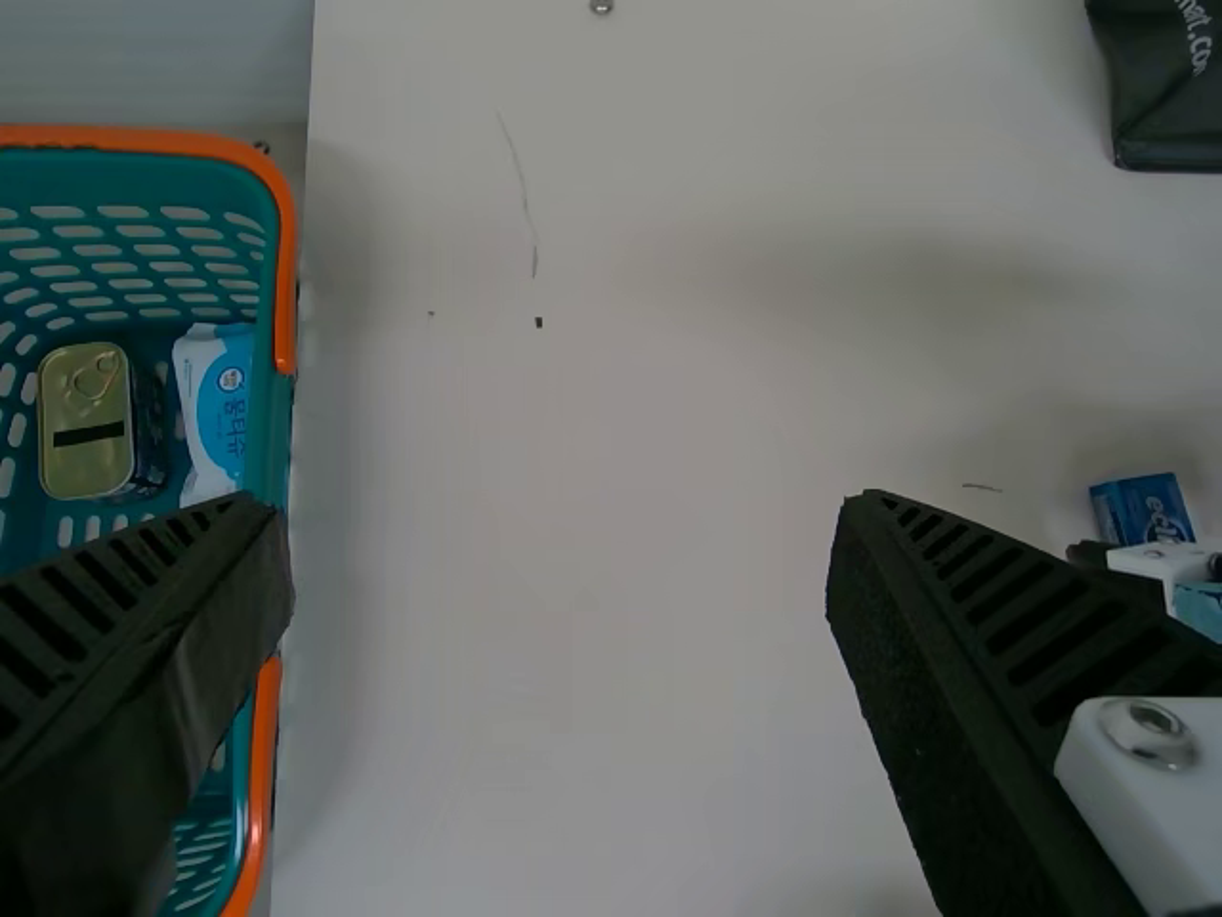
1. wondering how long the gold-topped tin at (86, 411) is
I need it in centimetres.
10.2 centimetres
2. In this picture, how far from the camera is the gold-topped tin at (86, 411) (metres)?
0.469 metres
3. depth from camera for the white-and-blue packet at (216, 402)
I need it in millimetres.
473 millimetres
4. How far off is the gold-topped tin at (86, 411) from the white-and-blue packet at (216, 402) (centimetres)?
8.2 centimetres
